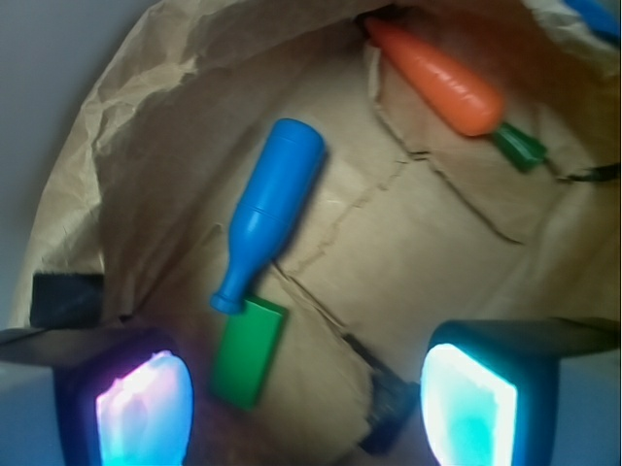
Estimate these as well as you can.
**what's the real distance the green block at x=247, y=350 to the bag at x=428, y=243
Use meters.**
0.124

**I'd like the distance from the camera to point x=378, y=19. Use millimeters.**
183

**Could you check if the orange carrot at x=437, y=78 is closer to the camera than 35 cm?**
Yes

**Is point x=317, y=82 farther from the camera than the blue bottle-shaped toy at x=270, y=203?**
Yes

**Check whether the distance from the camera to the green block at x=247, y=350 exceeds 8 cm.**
Yes

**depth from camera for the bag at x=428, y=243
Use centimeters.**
18.9

